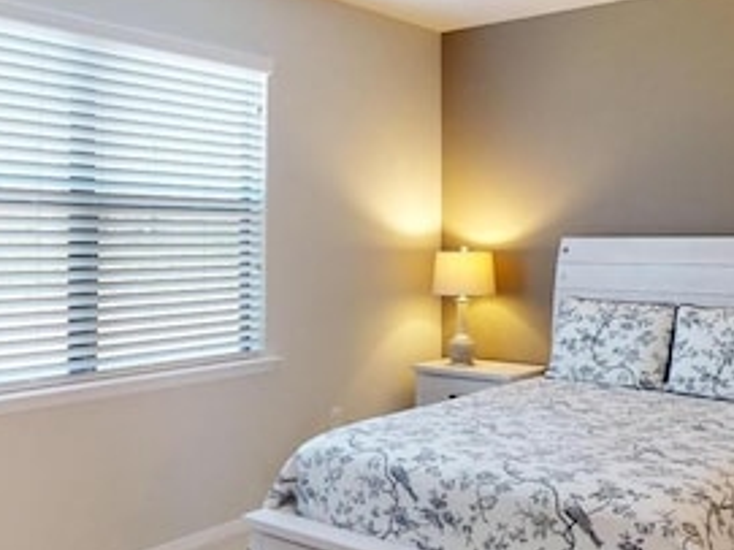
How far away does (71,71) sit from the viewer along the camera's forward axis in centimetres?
343

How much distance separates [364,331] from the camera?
469cm

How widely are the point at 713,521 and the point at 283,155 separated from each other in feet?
8.85

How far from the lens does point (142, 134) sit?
3689 mm

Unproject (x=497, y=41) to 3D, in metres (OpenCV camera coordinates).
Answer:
(0.77, -1.37, 4.85)

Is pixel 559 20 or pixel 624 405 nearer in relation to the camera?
pixel 624 405

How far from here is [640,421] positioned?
3.11 metres

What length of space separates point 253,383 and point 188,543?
75 cm

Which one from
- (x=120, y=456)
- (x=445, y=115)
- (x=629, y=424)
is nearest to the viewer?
(x=629, y=424)

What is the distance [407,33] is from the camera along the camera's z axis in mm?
4874

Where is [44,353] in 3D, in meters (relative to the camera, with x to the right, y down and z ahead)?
(-1.23, 0.29, 3.43)

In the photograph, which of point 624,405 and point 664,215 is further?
point 664,215

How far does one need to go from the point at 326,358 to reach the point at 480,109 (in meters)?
1.72

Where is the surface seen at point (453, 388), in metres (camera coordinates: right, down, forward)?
(0.48, 0.60, 4.61)

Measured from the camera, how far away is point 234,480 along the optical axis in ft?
13.4

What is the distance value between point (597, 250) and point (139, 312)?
89.8 inches

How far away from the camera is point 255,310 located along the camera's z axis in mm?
4198

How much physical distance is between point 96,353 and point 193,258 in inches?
24.1

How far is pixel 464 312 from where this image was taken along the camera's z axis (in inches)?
194

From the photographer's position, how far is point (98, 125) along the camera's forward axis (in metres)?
3.54

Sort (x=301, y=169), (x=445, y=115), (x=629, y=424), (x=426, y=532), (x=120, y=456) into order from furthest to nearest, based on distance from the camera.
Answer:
(x=445, y=115) → (x=301, y=169) → (x=120, y=456) → (x=629, y=424) → (x=426, y=532)

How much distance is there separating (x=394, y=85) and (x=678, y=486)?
307 cm

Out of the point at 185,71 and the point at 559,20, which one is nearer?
the point at 185,71
